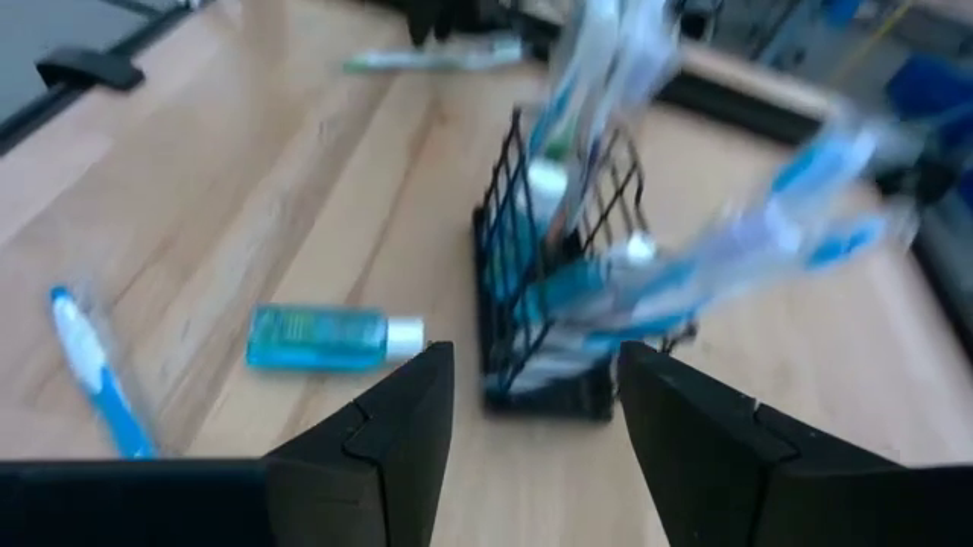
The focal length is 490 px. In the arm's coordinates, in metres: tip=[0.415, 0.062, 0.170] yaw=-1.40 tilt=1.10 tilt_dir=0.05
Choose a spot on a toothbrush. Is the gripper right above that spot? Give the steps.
Toothbrush: pixel (82, 347)
Going straight down, the gripper lands at: (430, 543)
Gap right in the picture ≈ -0.181 m
Gap up in the picture ≈ 0.074 m
Picture right, in the arm's axes = (cos(yaw), sin(yaw)) = (cos(-1.40), sin(-1.40)) = (0.170, -0.985)
Picture up, in the arm's axes = (-sin(yaw), cos(yaw)) = (0.985, 0.170)
Move = gap right · picture right + gap up · picture up = -0.181 · (0.170, -0.985) + 0.074 · (0.985, 0.170) = (0.042, 0.191) m
New position = tip + move = (0.415, 0.062) + (0.042, 0.191) = (0.457, 0.253) m
Distance to move = √(0.042² + 0.191²) = 0.196 m
Lined up (within 0.02 m)? 0.196 ≥ 0.02, so no
